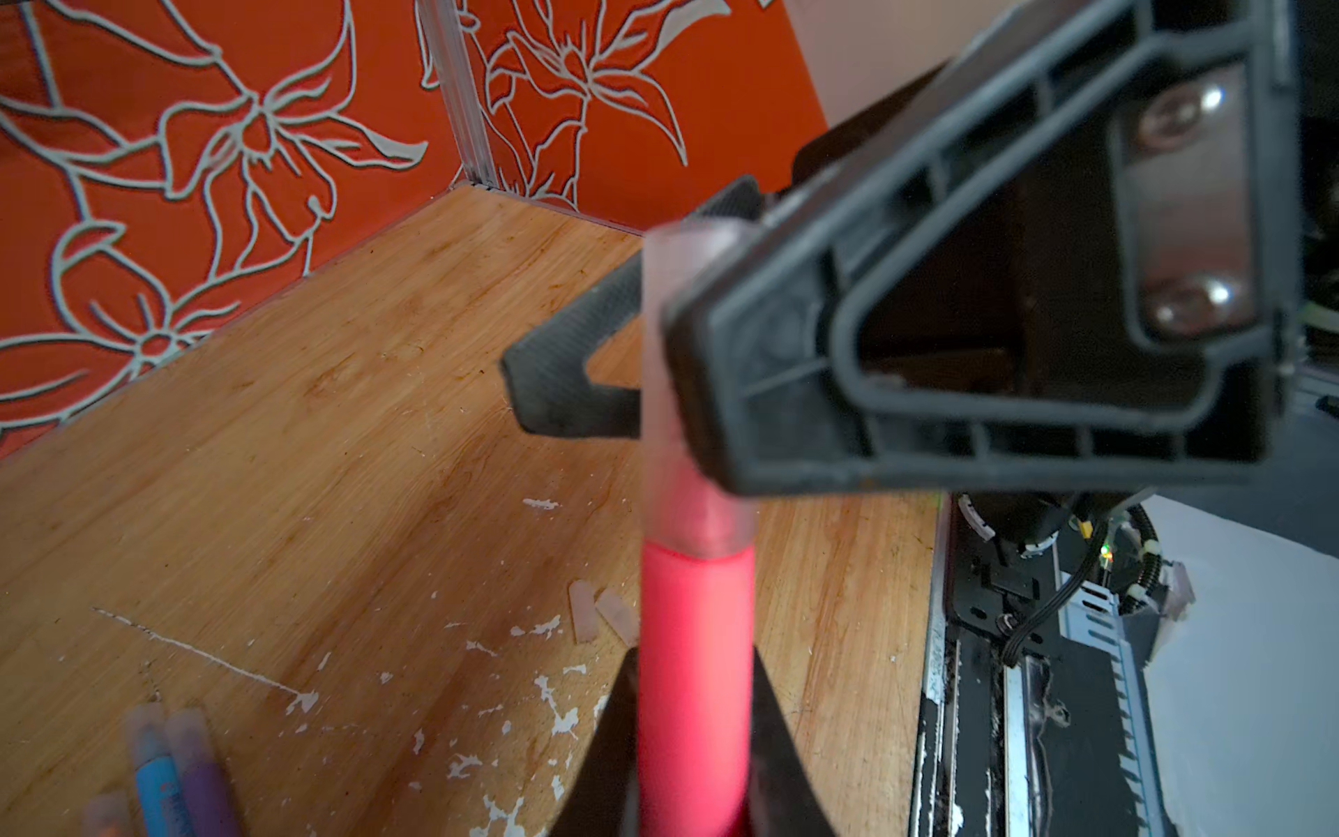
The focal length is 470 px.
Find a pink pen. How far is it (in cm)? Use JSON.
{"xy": [694, 669], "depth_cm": 5.6}
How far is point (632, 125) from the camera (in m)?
0.63
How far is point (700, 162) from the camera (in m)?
0.62
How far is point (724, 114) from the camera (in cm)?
57.2
